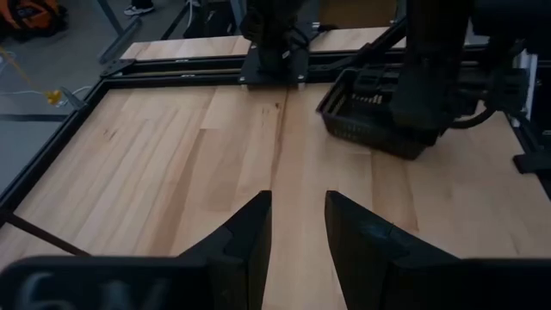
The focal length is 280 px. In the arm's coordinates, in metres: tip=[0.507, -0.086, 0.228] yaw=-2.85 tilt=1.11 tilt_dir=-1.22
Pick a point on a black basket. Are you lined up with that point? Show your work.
Black basket: pixel (378, 112)
Going straight down, the gripper lands: below the picture
Gap right in the picture ~ 0.109 m
Gap up in the picture ~ 0.247 m
Picture right, in the arm's axes = (cos(yaw), sin(yaw)) = (cos(-2.85), sin(-2.85)) = (-0.958, -0.287)
Picture up, in the arm's axes = (-sin(yaw), cos(yaw)) = (0.287, -0.958)
Move = gap right * picture right + gap up * picture up = 0.109 * (-0.958, -0.287) + 0.247 * (0.287, -0.958) = (-0.034, -0.268) m
New position = tip + move = (0.507, -0.086) + (-0.034, -0.268) = (0.473, -0.354) m
Length of the move = sqrt((-0.034)**2 + (-0.268)**2) = 0.270 m
Lined up (within 0.02 m)? 0.270 >= 0.02, so no
